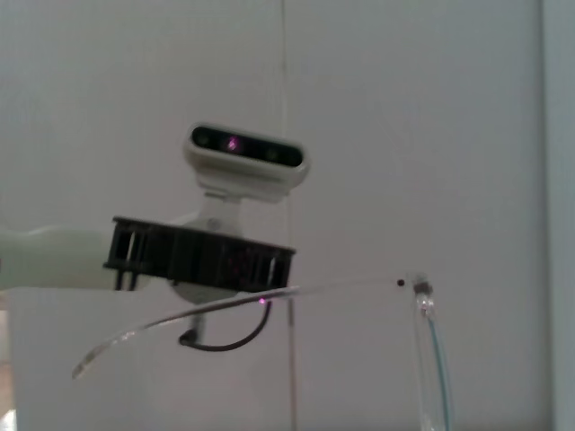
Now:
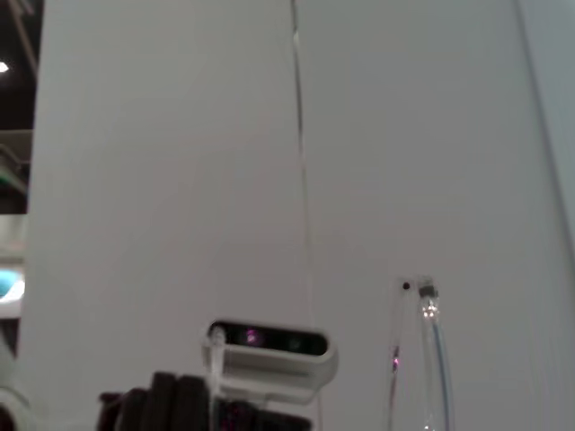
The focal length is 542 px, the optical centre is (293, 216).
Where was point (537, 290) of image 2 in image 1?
[508, 121]
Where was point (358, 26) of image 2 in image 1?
out of view
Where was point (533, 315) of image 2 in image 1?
[500, 145]
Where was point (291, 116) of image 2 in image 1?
out of view
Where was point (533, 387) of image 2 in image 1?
[488, 210]
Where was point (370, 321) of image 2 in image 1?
[346, 146]
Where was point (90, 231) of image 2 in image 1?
[64, 41]
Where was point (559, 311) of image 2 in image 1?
[525, 142]
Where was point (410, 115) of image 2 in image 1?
out of view
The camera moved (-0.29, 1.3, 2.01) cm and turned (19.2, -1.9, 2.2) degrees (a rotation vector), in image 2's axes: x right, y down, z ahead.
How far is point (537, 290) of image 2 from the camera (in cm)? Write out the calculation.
In image 1: (508, 121)
Lens distortion: small
Without the rotation = (508, 121) rotated by (-19.2, 1.9, -2.2) degrees = (528, 296)
Parallax in x = 528 - 537 = -9 px, too small to triangulate
Depth by eye ≈ 72.1 cm
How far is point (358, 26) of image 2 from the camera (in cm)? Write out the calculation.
In image 1: out of view, so can't triangulate
Depth by eye ≈ 82.8 cm
